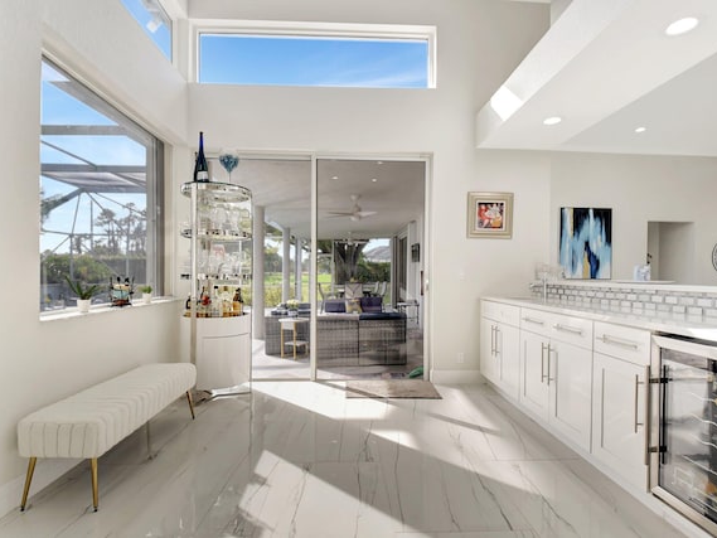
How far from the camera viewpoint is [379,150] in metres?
3.99

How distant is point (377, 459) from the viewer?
2.38m

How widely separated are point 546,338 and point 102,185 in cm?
340

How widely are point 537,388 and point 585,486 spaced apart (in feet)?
2.65

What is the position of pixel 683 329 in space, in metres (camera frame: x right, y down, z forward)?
(1.39, 0.26, 1.66)

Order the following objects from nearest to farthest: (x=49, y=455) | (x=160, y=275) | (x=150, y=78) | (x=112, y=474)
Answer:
(x=49, y=455) → (x=112, y=474) → (x=150, y=78) → (x=160, y=275)

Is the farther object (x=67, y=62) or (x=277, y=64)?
(x=277, y=64)

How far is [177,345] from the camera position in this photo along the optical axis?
12.4 feet

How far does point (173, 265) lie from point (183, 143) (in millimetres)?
1219

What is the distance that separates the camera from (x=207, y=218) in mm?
3638

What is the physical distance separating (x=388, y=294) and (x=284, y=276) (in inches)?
50.4

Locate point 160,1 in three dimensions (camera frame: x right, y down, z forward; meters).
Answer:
(-1.83, -2.47, 3.59)

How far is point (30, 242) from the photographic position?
2.01 meters

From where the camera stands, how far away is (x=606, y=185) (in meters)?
4.81

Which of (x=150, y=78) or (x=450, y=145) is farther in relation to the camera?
(x=450, y=145)

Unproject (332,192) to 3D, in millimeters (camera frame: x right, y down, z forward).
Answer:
(-295, -861, 4348)

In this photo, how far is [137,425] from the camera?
2127 mm

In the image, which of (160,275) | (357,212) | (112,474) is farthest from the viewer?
(357,212)

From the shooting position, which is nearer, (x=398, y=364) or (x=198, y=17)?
(x=198, y=17)

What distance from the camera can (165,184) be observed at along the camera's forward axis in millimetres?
3853

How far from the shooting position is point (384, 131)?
3980 mm

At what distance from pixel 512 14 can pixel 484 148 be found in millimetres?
1429

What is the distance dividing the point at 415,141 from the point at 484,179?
2.69 ft
